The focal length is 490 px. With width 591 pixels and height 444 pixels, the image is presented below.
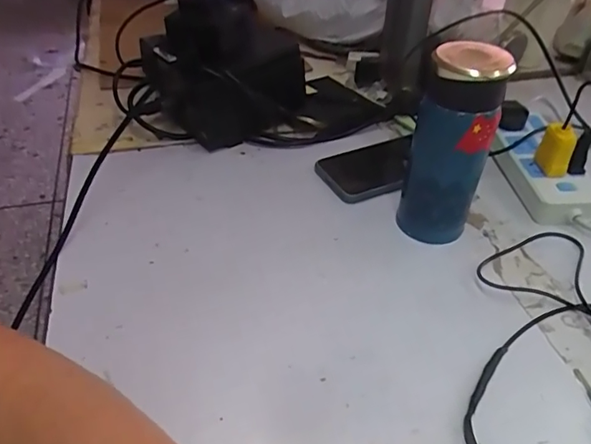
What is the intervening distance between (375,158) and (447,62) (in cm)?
20.9

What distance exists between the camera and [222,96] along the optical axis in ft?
1.782

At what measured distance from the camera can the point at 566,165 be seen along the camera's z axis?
0.485 metres

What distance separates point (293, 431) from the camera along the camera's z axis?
31.9 cm

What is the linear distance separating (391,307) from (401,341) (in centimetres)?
3.1

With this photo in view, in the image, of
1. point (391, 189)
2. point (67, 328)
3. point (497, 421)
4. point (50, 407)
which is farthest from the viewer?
point (391, 189)

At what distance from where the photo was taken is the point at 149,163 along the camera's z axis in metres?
0.540

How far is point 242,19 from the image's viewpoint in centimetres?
56.2

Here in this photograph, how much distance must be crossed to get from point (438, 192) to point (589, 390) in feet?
0.592

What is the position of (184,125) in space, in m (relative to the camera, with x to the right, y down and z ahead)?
(-0.130, -0.114, 0.577)

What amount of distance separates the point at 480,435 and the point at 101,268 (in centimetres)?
31.5

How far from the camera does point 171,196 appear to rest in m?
0.489

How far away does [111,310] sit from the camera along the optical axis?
38.2 cm

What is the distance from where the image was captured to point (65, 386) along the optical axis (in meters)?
0.264

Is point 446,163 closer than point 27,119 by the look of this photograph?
Yes

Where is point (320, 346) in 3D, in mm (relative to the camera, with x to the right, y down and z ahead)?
(19, 92, 365)

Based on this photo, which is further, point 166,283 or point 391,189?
point 391,189

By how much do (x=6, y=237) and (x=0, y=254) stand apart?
5.2cm

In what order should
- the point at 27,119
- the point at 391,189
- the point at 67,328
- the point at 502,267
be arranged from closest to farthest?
1. the point at 67,328
2. the point at 502,267
3. the point at 391,189
4. the point at 27,119

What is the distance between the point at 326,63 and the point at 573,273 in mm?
452

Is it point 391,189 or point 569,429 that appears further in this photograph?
point 391,189

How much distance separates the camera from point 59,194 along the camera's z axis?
1.724 meters

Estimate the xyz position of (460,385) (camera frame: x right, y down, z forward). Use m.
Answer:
(0.116, 0.114, 0.345)
